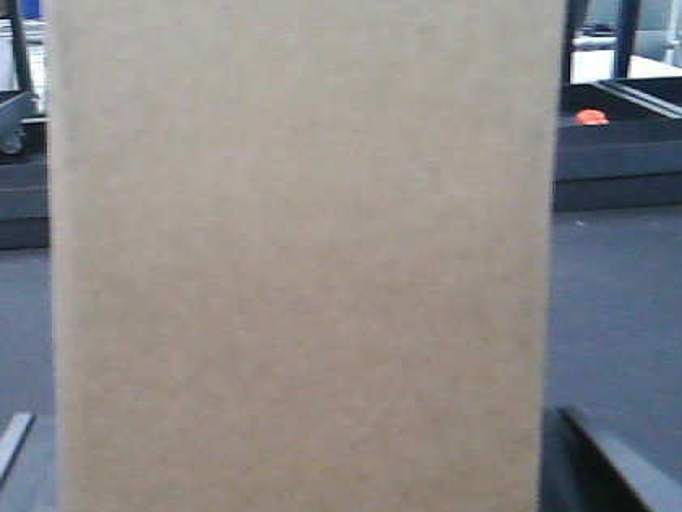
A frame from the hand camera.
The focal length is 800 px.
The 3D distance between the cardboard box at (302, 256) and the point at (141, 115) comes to 0.02m.
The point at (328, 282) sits 0.08m from the camera.
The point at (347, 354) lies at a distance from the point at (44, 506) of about 0.04m.
